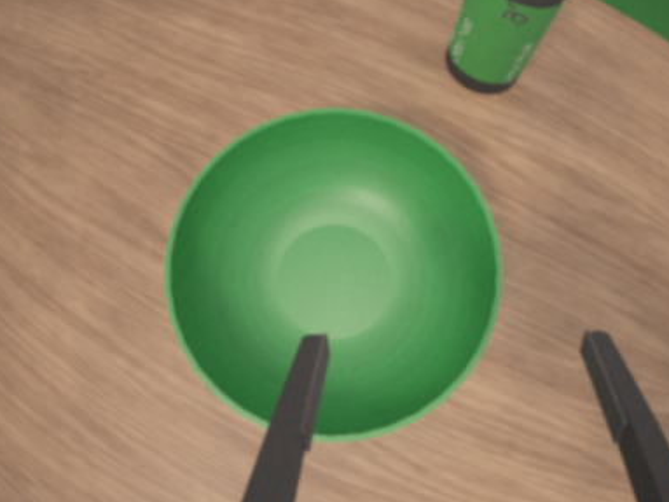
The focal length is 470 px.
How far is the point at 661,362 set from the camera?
0.25 m

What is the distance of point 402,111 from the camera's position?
290 millimetres

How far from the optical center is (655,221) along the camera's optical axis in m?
0.27

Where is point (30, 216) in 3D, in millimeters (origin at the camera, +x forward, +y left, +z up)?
(281, 215, 23)

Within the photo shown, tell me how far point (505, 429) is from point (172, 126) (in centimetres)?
28.1

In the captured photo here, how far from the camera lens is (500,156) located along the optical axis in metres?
0.28

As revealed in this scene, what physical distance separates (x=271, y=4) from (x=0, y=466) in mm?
380

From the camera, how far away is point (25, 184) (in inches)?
11.27

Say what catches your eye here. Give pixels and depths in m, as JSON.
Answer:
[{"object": "bowl", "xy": [336, 264], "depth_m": 0.264}]

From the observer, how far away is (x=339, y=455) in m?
0.24

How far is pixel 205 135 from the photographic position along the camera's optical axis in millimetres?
289

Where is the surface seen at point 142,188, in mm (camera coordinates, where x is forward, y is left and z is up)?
(282, 124, 39)

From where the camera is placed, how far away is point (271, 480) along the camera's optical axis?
0.262 feet
